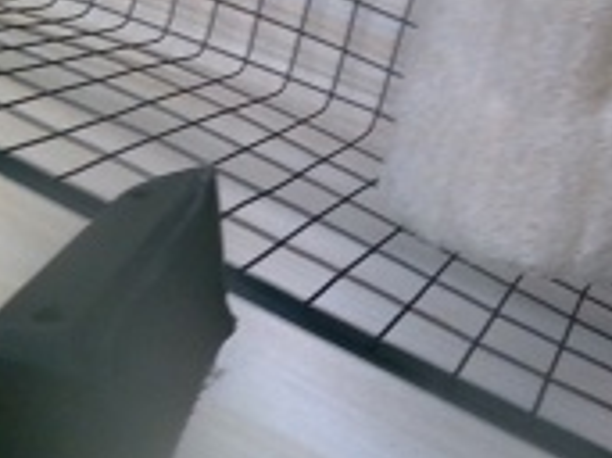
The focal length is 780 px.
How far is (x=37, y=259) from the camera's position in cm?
26.8

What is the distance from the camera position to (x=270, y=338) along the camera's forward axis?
0.751 feet

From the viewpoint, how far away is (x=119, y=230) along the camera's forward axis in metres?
0.09

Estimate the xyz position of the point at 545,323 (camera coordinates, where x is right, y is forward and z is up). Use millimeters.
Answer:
(59, 187, -23)

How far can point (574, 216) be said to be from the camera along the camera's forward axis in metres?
0.12

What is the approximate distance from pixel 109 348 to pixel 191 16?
0.16 m

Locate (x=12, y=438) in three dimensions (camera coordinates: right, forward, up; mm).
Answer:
(-24, 71, -17)

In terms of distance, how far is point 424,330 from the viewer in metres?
0.20

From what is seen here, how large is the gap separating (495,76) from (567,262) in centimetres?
3.1

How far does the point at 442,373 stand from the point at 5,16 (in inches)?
7.77

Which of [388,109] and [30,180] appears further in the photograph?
[388,109]

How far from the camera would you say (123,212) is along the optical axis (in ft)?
0.29

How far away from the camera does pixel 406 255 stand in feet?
0.66

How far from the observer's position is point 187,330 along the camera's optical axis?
8.9 cm

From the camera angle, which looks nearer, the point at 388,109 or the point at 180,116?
the point at 388,109

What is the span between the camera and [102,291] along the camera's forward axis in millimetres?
74

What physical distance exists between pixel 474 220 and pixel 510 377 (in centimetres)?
8.6

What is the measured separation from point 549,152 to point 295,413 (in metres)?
0.14

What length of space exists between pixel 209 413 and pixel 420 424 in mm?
69

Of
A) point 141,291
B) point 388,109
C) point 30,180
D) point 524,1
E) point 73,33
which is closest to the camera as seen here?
point 141,291

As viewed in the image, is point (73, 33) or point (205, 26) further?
point (73, 33)

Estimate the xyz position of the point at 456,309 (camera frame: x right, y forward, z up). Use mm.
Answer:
(39, 198, -21)

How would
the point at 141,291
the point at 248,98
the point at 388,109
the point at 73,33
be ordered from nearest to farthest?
the point at 141,291 < the point at 388,109 < the point at 248,98 < the point at 73,33
